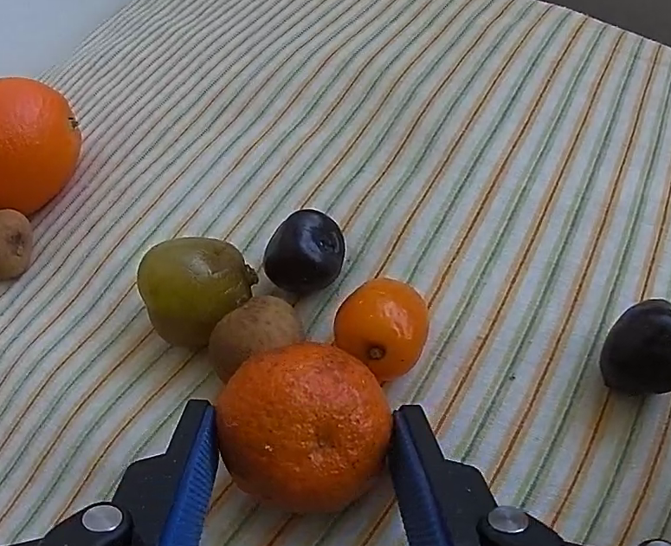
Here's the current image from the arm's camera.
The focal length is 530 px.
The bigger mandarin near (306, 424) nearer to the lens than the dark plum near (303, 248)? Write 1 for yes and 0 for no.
1

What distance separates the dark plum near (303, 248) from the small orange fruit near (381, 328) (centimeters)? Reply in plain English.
Straight-line distance, the dark plum near (303, 248) to the small orange fruit near (381, 328): 3.7 cm.

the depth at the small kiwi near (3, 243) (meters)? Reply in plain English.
The distance between the lens and the small kiwi near (3, 243) is 0.180 m.

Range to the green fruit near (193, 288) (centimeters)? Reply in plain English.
The distance between the lens and the green fruit near (193, 288) is 14.2 cm.

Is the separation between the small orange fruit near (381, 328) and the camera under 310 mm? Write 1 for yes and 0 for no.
1

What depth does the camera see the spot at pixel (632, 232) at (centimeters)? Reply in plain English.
The camera sees the spot at pixel (632, 232) at a depth of 14.9 cm.

